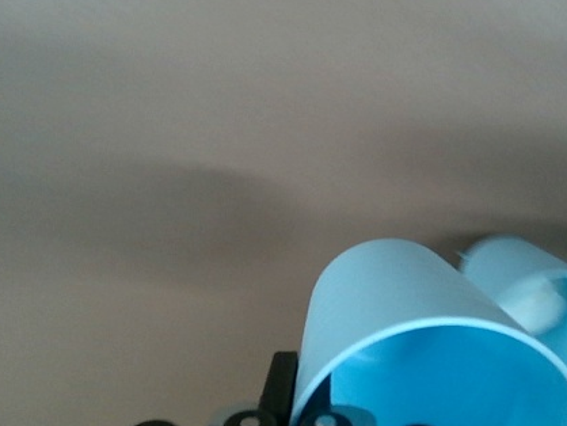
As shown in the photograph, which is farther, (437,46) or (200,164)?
(200,164)

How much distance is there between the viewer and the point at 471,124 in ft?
1.05

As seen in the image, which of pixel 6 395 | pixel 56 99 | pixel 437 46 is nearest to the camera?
pixel 437 46

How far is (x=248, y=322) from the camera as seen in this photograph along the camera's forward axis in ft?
1.22

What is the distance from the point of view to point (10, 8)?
1.029 feet

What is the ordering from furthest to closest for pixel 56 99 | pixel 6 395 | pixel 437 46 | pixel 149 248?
pixel 6 395, pixel 149 248, pixel 56 99, pixel 437 46

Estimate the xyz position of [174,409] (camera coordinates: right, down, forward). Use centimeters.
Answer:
(-7.9, 14.4, 39.6)

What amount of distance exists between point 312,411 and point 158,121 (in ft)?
0.80

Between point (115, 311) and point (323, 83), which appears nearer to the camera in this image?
point (323, 83)

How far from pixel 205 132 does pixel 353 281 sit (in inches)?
7.57

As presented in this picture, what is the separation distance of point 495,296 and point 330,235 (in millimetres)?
114

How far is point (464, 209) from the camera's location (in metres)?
0.34

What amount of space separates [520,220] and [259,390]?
0.721 feet

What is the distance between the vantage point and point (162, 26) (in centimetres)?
31.2

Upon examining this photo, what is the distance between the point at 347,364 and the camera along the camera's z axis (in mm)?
214

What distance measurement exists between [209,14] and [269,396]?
0.788 ft

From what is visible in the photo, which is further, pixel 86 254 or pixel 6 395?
pixel 6 395

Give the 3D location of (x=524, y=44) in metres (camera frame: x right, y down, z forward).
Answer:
(0.146, -0.102, 0.303)

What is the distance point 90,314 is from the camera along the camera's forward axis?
1.227 ft

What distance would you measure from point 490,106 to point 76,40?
25.2 centimetres

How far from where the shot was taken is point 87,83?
0.33 meters

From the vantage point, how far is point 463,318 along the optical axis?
119mm

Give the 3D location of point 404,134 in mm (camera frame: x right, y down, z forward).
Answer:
(77, -49, 324)
